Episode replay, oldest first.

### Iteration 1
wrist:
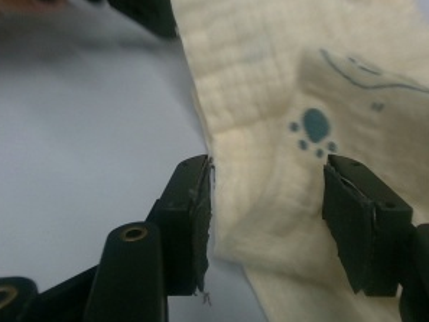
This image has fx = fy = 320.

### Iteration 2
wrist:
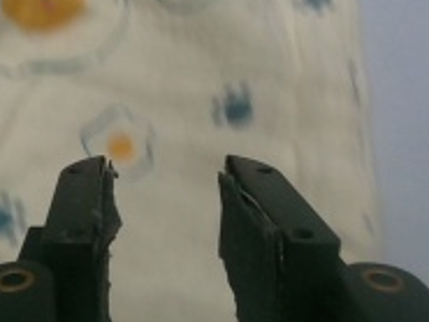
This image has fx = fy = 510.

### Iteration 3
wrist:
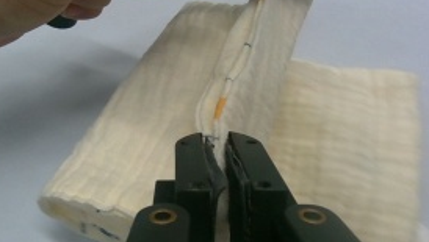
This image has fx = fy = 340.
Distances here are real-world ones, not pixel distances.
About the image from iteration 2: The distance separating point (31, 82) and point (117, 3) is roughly 6 centimeters.
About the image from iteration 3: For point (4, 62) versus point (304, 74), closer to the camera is point (304, 74).
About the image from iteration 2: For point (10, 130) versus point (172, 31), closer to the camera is point (10, 130).
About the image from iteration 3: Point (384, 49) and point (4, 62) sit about 28 centimeters from each other.
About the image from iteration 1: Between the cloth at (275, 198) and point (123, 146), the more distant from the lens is point (123, 146).
